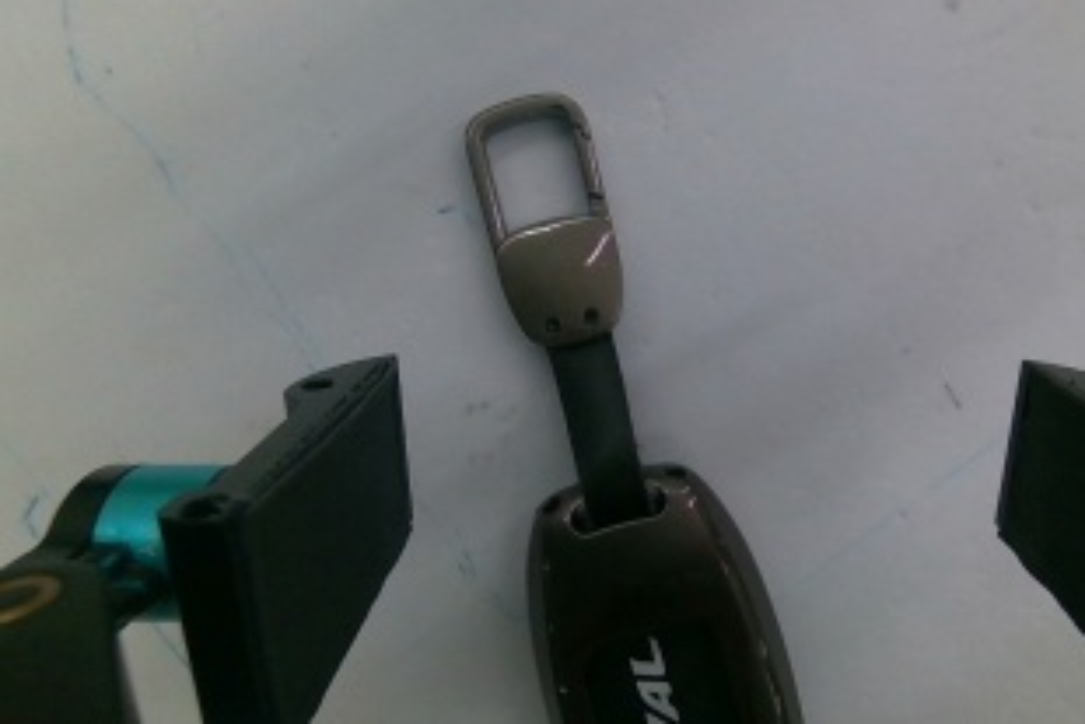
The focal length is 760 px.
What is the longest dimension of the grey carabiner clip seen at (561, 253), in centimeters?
4.3 cm
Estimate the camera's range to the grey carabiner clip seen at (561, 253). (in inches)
5.0 in
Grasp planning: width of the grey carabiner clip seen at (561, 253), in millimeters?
21 mm
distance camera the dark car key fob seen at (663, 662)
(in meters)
0.122 m
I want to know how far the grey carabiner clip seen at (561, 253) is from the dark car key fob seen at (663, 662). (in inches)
2.7 in
